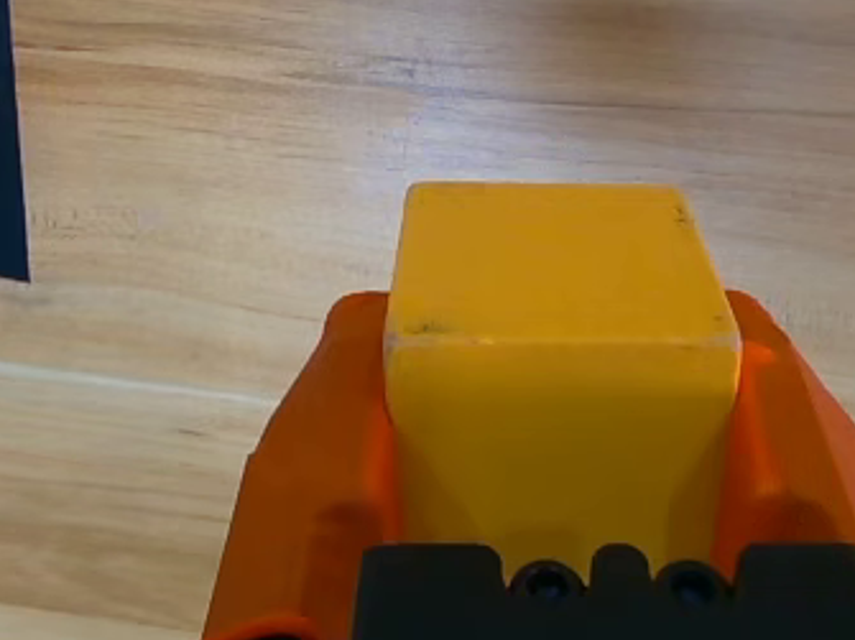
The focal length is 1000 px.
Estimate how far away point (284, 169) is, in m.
0.266
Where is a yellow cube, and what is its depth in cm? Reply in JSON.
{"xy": [560, 314], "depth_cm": 11.6}
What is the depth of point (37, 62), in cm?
26.1
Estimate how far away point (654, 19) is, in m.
0.243
